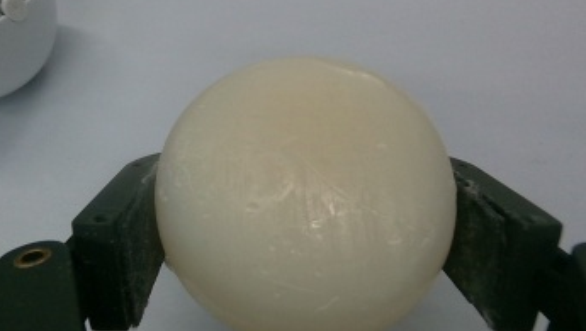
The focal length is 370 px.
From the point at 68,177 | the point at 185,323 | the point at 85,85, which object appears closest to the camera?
the point at 185,323

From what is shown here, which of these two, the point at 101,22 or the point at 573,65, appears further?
the point at 101,22

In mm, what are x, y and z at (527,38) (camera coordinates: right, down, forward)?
(107, -58, 175)

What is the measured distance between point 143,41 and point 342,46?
102 millimetres

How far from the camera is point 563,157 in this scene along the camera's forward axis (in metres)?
0.15

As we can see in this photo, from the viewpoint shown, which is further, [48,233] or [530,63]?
[530,63]

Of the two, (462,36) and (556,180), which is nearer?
(556,180)

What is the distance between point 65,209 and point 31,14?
0.08m

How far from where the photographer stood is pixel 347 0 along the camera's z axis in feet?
0.63

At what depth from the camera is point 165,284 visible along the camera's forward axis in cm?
12.6

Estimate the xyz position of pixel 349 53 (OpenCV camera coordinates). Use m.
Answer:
(0.026, -0.053, 0.175)

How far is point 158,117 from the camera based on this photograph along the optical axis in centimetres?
16.4

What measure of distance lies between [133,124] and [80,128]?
25 mm

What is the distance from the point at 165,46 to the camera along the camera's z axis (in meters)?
0.18

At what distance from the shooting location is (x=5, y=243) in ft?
0.46

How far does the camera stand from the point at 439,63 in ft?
0.56

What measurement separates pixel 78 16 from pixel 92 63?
41 mm

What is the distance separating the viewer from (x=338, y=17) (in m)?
0.19

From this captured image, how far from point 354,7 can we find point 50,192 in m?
0.17

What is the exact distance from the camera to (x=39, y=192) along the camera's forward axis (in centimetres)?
14.9

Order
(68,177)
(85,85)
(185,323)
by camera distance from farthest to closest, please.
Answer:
(85,85)
(68,177)
(185,323)

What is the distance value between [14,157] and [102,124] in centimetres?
4.2

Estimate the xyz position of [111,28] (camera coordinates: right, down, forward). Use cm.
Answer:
(-9.9, -7.5, 19.2)
